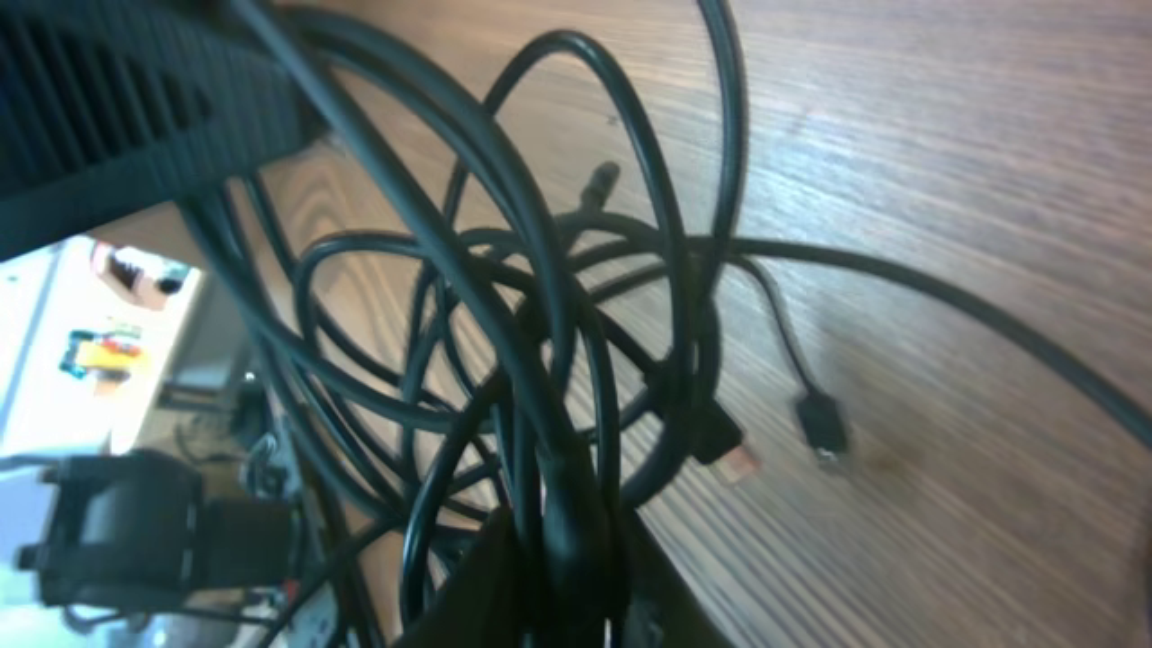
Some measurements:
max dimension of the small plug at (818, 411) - 3 cm
